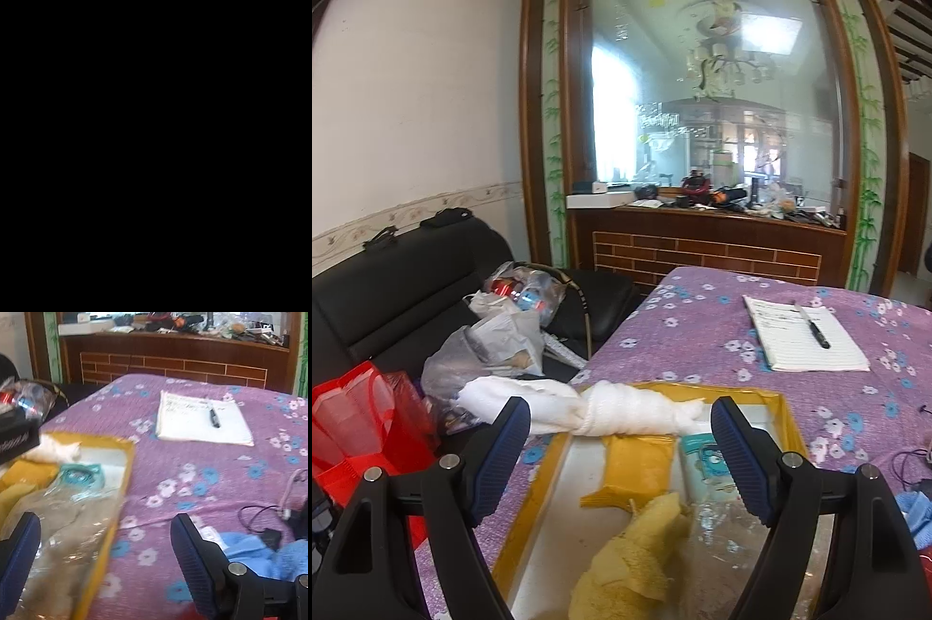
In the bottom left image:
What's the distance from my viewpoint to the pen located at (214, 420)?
18.9 inches

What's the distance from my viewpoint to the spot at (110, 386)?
24.7 inches

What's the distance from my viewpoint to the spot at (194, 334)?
41.7 inches

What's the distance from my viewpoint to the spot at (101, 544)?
7.6 inches

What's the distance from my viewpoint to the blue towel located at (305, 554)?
6.9 inches

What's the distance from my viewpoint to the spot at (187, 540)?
4.0 inches

